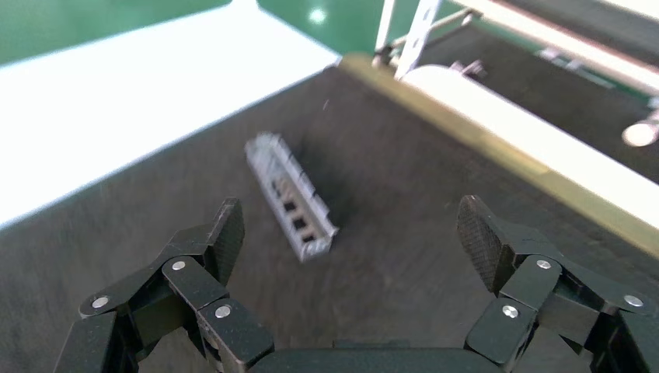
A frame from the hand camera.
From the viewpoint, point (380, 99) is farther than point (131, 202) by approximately 12 cm.
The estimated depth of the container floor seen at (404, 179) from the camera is 36 cm.
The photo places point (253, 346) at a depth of 8 cm.
